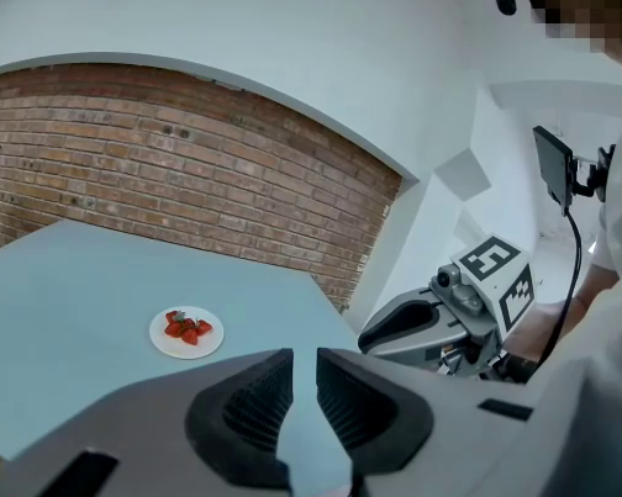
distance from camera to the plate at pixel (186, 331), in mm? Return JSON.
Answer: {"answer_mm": 301}
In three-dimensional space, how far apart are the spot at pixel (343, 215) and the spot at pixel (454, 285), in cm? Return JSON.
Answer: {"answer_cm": 76}
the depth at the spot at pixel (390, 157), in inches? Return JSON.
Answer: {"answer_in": 30}
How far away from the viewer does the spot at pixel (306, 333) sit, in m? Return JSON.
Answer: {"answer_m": 0.48}
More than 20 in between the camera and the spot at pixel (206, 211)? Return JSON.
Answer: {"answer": true}
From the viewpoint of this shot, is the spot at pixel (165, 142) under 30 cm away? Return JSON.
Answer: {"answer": false}
